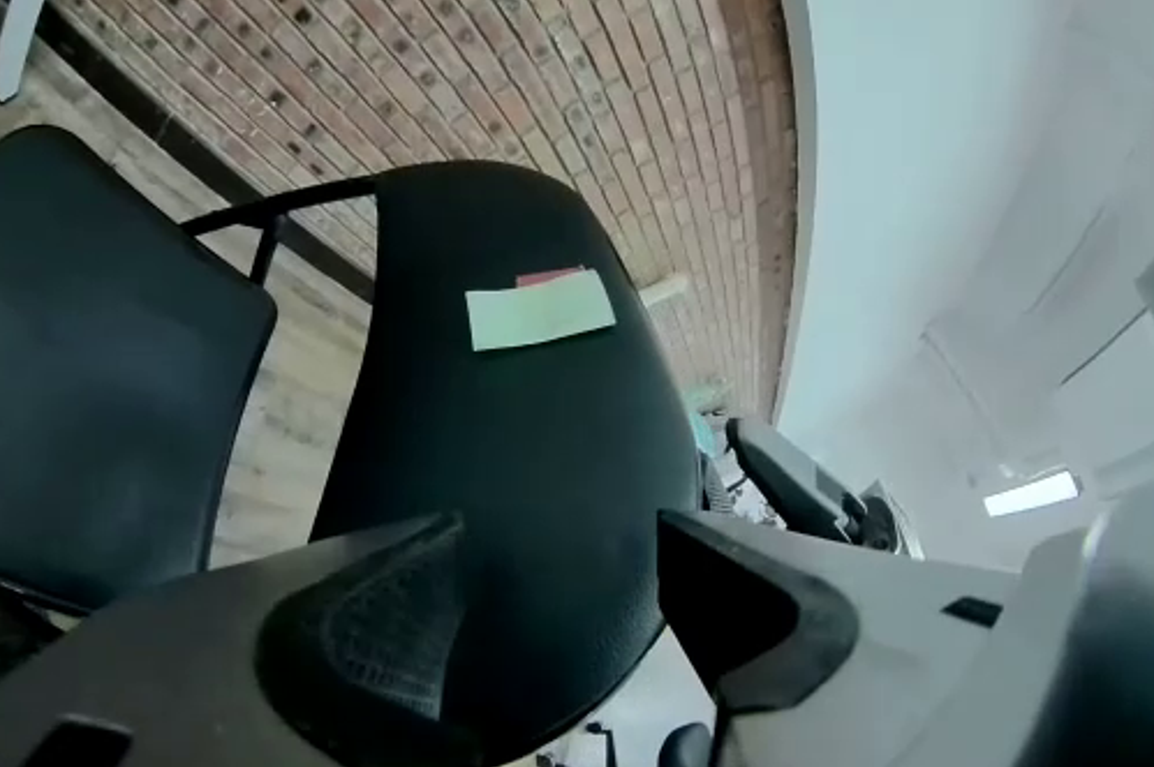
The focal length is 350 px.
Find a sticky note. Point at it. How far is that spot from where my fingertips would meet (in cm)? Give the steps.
Where the fingertips would meet: at (581, 506), depth: about 11.0 cm
Sticky note: at (572, 303), depth: about 18.5 cm
Ahead = object depth - fingertip depth = 18.5 - 11.0 = 7.5 cm
Right of the fingertips: about 0.0 cm
Down from the fingertips: about -7.6 cm
Total distance = sqrt(ahead^2 + right^2 + down^2) = sqrt(7.5^2 + 0.0^2 + (-7.6)^2) = 10.7 cm
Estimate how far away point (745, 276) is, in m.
1.309
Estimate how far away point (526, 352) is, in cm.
17.1
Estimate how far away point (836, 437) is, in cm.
337.4
